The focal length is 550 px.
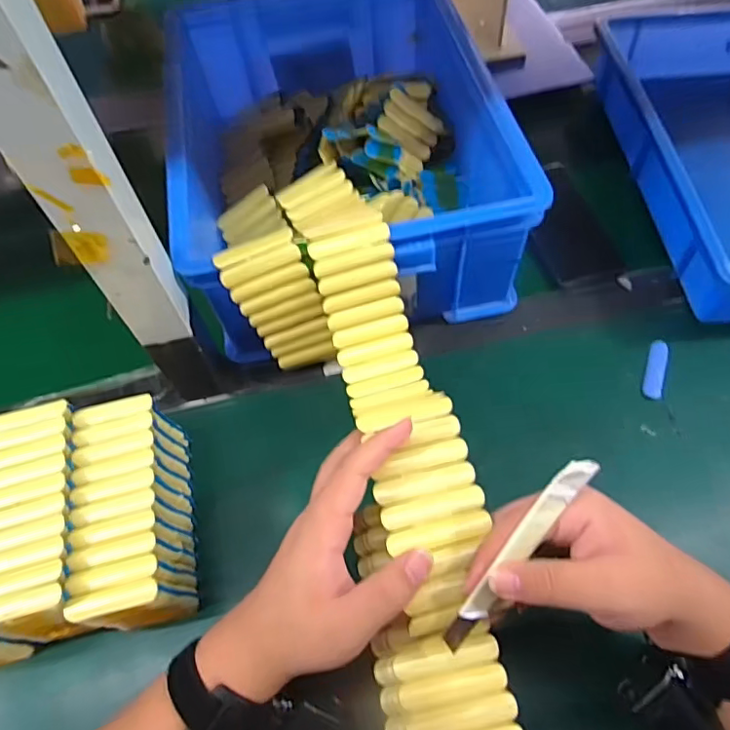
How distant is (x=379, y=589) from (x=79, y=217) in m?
0.27

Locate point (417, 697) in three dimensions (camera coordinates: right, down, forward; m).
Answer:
(0.031, 0.193, 0.316)

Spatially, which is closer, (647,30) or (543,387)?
(543,387)

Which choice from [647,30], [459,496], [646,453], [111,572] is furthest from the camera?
[647,30]

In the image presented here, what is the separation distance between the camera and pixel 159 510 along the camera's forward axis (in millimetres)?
396

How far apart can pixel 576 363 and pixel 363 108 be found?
333mm

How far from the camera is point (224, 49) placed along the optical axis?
0.66m

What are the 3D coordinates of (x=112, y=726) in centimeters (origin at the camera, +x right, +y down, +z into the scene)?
(-14.8, 21.2, 31.9)

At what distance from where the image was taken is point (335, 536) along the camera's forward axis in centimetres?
30.1

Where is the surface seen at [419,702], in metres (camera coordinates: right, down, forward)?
(0.032, 0.195, 0.315)

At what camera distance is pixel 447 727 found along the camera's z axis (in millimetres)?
309

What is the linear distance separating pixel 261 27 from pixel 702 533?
696 mm

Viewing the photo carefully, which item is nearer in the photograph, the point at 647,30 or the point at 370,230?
the point at 370,230

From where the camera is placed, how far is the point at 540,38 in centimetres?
78.3

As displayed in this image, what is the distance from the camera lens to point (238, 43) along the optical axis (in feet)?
2.17

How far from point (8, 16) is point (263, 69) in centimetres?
50.1

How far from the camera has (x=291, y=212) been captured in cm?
49.1

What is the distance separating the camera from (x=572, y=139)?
821mm

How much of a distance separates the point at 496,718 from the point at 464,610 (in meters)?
0.07

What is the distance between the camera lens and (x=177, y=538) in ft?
1.35

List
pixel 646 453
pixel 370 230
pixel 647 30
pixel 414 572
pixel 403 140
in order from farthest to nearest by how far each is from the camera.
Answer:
pixel 647 30 → pixel 403 140 → pixel 646 453 → pixel 370 230 → pixel 414 572

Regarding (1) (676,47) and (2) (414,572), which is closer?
(2) (414,572)
